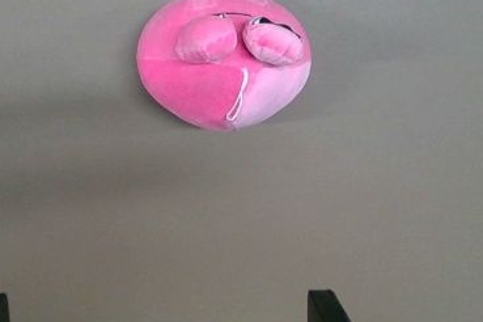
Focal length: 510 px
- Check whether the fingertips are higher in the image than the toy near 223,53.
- No.
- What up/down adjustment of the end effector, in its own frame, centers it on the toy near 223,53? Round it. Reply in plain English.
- The up/down move of the end effector in its own frame that lines it up with the toy near 223,53 is 0.08m up.
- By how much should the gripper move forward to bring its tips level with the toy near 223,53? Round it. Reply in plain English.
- Measured along the approach axis, the fingertips are short of the toy near 223,53 by 0.29m.
